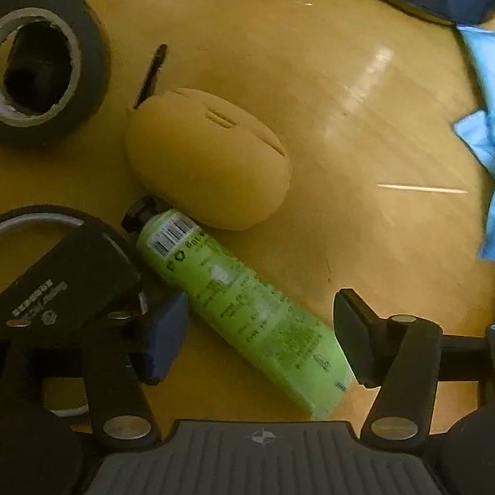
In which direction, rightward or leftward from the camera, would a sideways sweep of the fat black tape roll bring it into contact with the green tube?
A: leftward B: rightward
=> B: rightward
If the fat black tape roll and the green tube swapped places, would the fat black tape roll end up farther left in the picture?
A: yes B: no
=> B: no
